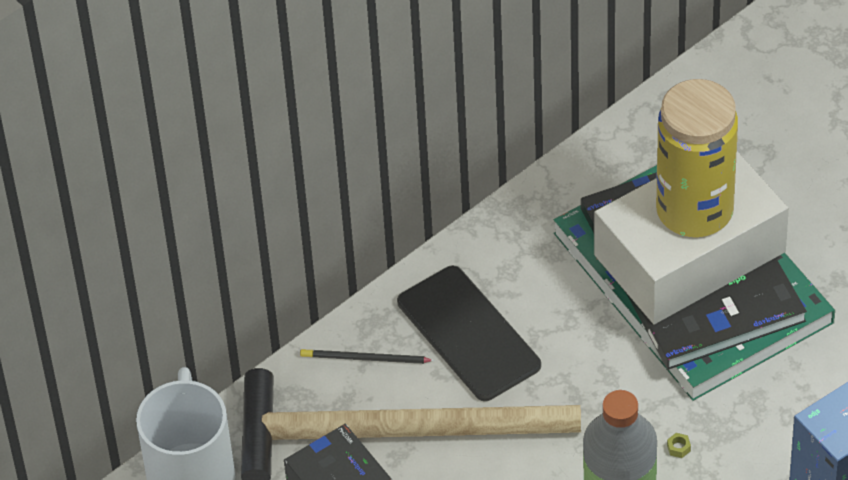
Q: distance between pixel [687, 56] and the nut @ [678, 439]? roughly 0.45 metres
I need to know: is the pen @ [364, 356] over 5 metres from the camera? no
What's the distance from my viewpoint to the nut @ [678, 439]? roughly 3.22 metres
Let me check the distance from the hammer @ [380, 422] to pixel [753, 194]. roughly 0.40 metres
Quick one: depth of pixel [316, 275]? roughly 3.58 metres
